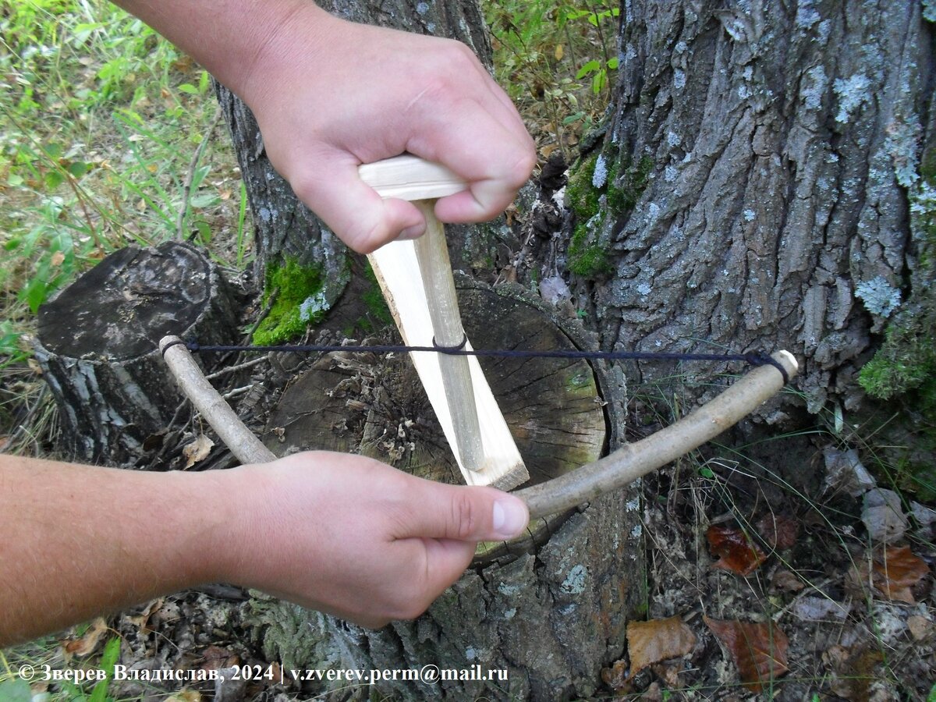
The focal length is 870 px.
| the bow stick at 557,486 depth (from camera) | 43.8 centimetres |
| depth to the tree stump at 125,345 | 71.7 centimetres |
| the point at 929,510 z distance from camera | 60.8 centimetres |
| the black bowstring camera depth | 48.6 centimetres |
